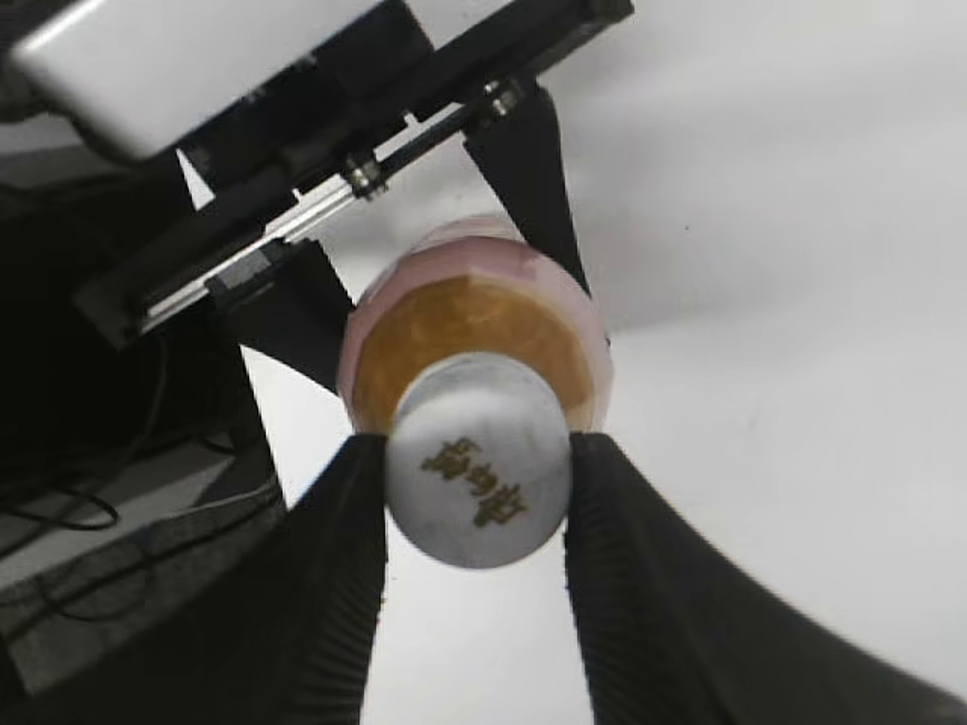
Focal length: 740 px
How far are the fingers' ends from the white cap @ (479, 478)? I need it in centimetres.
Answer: 2.0 cm
